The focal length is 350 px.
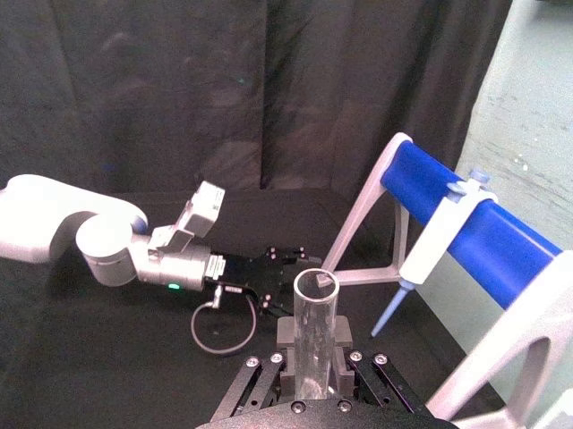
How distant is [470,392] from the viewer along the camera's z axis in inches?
13.01

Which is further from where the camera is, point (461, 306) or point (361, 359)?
point (461, 306)

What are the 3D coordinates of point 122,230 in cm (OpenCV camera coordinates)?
(-19.2, 1.8, 41.2)

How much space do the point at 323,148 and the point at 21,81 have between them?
2.049 feet

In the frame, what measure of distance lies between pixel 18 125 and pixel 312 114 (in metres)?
0.60

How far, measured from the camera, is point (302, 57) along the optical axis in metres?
0.72

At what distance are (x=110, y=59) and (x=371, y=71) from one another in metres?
0.52

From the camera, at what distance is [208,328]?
50.4cm

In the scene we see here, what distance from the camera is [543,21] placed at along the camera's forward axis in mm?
646

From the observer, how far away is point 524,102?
700 mm

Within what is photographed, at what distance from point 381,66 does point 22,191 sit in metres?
0.69

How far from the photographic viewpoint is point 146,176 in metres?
0.80

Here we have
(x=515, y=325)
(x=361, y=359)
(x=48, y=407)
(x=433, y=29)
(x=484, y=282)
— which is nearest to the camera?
(x=361, y=359)

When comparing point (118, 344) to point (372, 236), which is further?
point (372, 236)

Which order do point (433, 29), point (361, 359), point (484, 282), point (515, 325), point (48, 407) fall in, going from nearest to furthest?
1. point (361, 359)
2. point (515, 325)
3. point (484, 282)
4. point (48, 407)
5. point (433, 29)

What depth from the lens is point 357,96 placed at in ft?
2.58

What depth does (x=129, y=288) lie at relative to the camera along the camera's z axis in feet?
1.81

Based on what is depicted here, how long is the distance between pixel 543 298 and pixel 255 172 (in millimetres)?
660

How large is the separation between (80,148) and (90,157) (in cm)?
2.7

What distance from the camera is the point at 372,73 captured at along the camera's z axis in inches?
29.95

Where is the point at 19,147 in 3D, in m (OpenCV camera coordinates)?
(-0.543, -0.137, 0.711)

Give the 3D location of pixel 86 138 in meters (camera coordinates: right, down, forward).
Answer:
(-0.413, -0.158, 0.725)

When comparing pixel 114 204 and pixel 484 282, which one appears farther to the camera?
pixel 114 204
